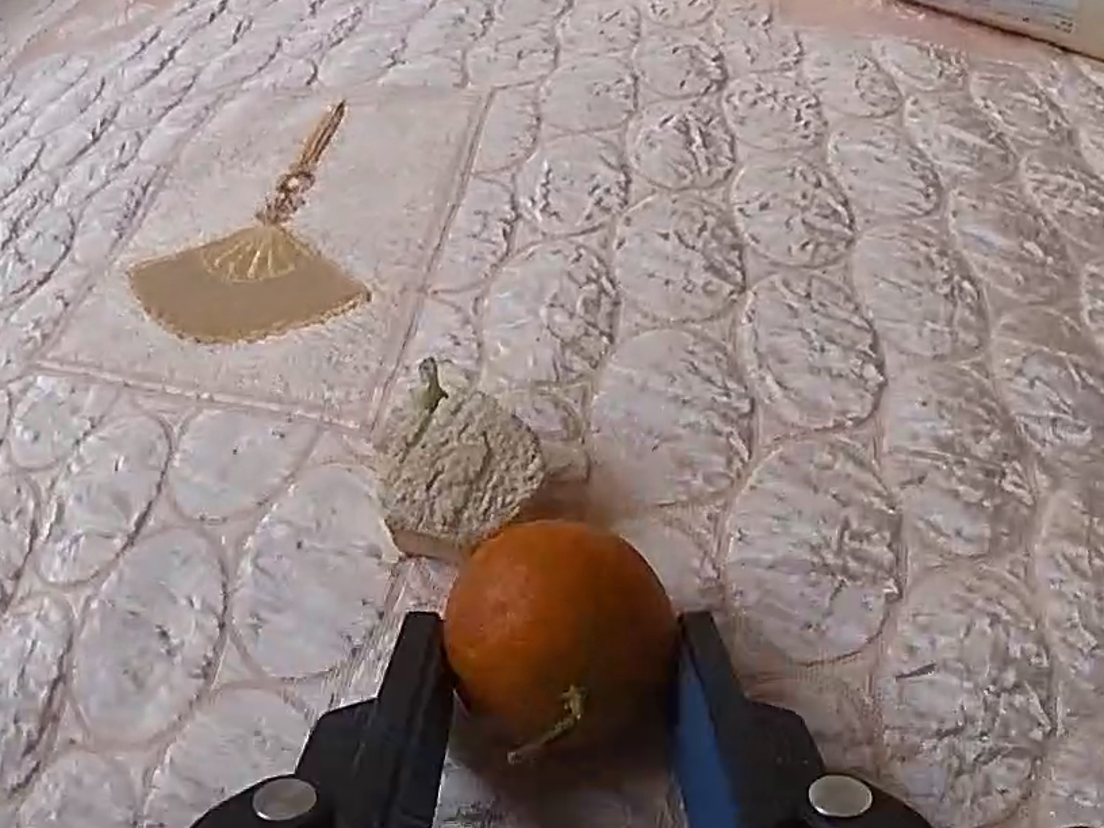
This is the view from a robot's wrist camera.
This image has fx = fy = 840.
<question>Should the photographer's focus distance for the tan fan motif be set farther or nearer compared with that for the orange @ column 562, row 632?</question>
<answer>Farther.</answer>
<question>Slicing the image top to bottom at a point between the tan fan motif and the orange @ column 562, row 632, would the tan fan motif be in the right or left half?</question>
<answer>Left.</answer>
<question>Reading the photo row by row from the bottom, which of the tan fan motif or the orange @ column 562, row 632 would you reach first?</question>
<answer>The orange.</answer>
<question>If this photo were flipped horizontally, left to right, would the tan fan motif be on the right or left side of the orange @ column 562, row 632?</question>
<answer>Right.</answer>
<question>For which would a laser rangefinder at the camera measure a shorter light flight time: the tan fan motif or the orange @ column 562, row 632?</question>
<answer>The orange.</answer>
